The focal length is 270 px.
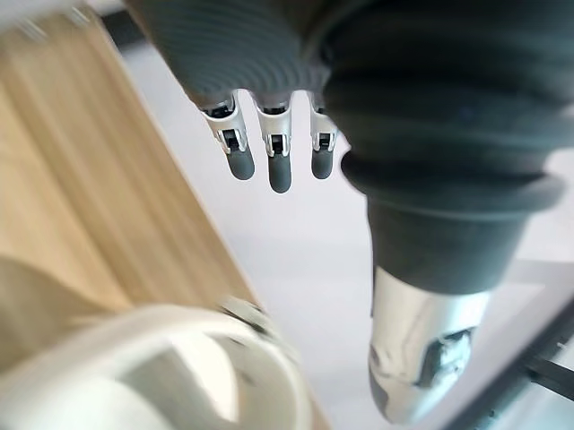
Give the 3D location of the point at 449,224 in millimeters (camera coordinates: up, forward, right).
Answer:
(0, 58, 33)

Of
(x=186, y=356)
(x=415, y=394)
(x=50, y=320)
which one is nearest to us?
(x=415, y=394)

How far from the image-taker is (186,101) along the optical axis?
0.751 feet

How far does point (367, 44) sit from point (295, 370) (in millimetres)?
195

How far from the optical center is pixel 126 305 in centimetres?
16.7

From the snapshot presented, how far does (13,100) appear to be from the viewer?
0.153 m

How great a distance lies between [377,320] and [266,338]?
0.101m

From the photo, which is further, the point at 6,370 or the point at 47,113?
the point at 47,113

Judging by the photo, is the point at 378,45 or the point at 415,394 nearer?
the point at 378,45

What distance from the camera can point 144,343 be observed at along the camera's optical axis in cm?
10.4

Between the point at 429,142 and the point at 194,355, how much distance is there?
0.154 meters

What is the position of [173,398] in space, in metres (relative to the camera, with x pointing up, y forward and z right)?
(-0.093, 0.144, -0.065)

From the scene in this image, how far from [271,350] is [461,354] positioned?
4.22 inches

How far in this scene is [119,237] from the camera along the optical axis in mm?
168

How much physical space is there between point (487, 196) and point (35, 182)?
0.212 m

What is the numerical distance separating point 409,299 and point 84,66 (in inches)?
8.62

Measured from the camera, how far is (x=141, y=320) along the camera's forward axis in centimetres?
11.5

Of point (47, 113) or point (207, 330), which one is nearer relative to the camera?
point (207, 330)

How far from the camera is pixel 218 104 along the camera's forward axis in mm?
92

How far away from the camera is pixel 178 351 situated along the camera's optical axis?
14.5 cm

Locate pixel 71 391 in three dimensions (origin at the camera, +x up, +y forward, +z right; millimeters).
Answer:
(-60, 96, -80)

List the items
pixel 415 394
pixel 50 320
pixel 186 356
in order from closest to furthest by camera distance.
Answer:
pixel 415 394
pixel 50 320
pixel 186 356

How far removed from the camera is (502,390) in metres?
0.353
